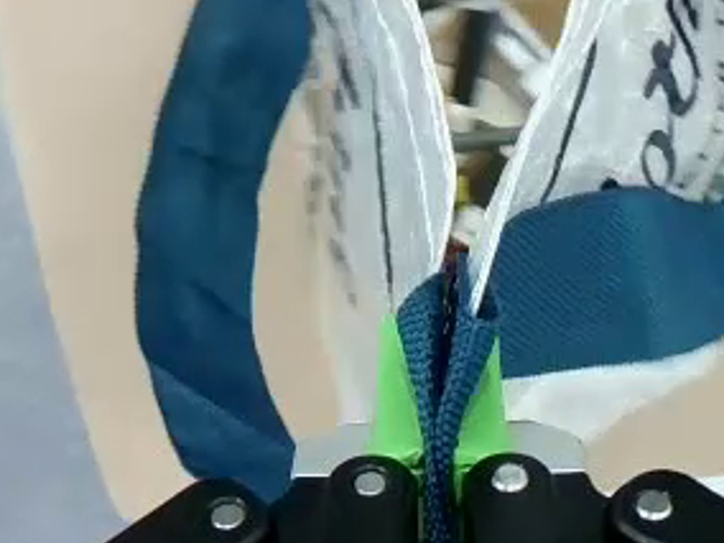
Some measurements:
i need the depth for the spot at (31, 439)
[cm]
171
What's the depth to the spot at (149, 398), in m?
0.62
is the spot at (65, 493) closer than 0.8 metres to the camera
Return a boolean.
False
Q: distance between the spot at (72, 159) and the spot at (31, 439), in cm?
129
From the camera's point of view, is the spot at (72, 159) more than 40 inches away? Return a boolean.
False
